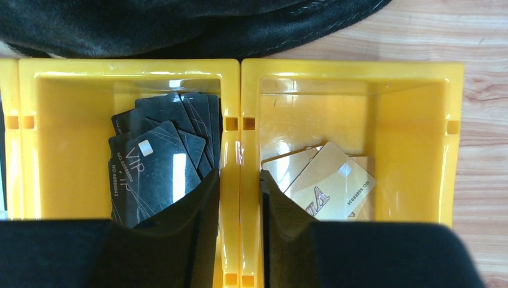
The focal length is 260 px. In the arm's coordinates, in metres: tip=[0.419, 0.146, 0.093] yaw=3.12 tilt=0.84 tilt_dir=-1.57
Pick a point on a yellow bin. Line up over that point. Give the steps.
Yellow bin: pixel (378, 107)
Going straight down, the gripper lands at: (241, 176)
Gap right in the image ≈ 0.106 m
Gap up in the image ≈ 0.046 m
Image right, in the arm's axes = (cos(yaw), sin(yaw)) = (cos(3.12), sin(3.12)) = (-1.000, 0.022)
Image up, in the arm's axes = (-sin(yaw), cos(yaw)) = (-0.022, -1.000)
Move = gap right * image right + gap up * image up = 0.106 * (-1.000, 0.022) + 0.046 * (-0.022, -1.000) = (-0.107, -0.044) m
New position = tip + move = (0.419, 0.146) + (-0.107, -0.044) = (0.312, 0.102) m
Distance to move = sqrt((-0.107)^2 + (-0.044)^2) = 0.116 m
Already lined up (within 0.02 m)? 0.116 >= 0.02, so no
